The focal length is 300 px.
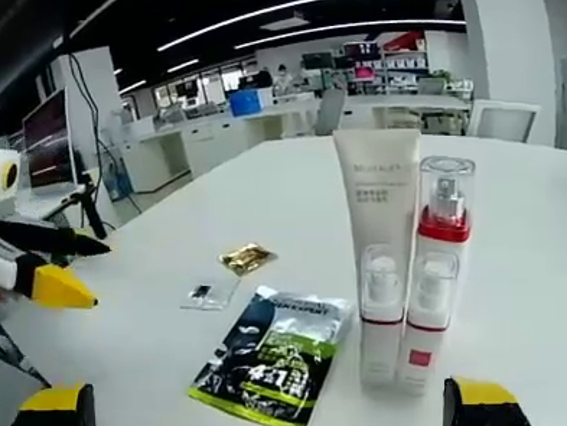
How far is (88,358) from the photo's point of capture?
0.275 meters

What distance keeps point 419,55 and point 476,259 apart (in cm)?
577.8

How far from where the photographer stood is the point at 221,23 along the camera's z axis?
166.45 inches

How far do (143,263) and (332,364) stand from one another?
369 mm

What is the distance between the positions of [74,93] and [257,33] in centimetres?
350.5

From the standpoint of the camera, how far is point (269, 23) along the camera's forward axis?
481.3 centimetres

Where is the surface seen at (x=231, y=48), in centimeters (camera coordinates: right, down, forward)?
(-95.3, -324.0, 525.8)

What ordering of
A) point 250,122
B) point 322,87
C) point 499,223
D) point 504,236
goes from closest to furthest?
1. point 504,236
2. point 499,223
3. point 250,122
4. point 322,87

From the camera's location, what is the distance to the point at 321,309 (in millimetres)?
303

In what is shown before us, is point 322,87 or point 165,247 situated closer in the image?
point 165,247

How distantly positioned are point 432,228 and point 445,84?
427.0cm

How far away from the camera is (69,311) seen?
0.372 meters

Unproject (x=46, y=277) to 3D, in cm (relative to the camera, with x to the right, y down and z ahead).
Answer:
(-16.3, 4.0, 16.0)

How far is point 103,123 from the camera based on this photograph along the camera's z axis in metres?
3.348

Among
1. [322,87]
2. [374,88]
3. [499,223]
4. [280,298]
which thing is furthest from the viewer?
[322,87]

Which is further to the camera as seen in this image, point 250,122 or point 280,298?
point 250,122

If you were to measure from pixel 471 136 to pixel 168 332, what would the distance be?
1155 millimetres

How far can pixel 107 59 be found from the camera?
3692 millimetres

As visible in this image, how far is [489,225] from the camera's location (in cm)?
39.4

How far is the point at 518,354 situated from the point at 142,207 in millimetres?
3452

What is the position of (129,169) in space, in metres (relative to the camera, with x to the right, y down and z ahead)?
(-1.924, -0.593, 3.464)

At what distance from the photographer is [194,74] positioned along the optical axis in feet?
17.372

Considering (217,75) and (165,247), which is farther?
(217,75)
